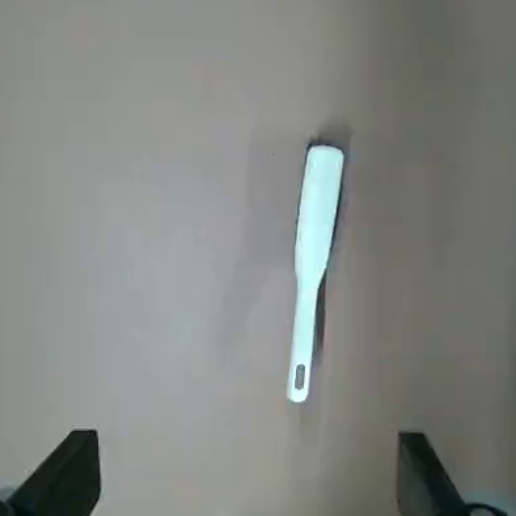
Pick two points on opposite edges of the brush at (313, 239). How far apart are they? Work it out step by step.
Real size: about 27.2 cm
Opposite edges: (291, 400), (327, 146)
Apparent size = sqrt((327 - 291)^2 + (400 - 146)^2) = 257 px
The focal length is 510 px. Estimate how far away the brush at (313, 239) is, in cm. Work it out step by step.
Depth = focal length * real size / apparent size = 510 * 27.2 / 257 = 54.0 cm
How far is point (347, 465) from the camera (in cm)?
66.4
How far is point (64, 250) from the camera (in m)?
0.599
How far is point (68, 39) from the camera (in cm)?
54.6
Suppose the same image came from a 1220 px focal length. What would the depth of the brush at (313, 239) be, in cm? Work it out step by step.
Depth = focal length * real size / apparent size = 1220 * 27.2 / 257 = 129.1 cm
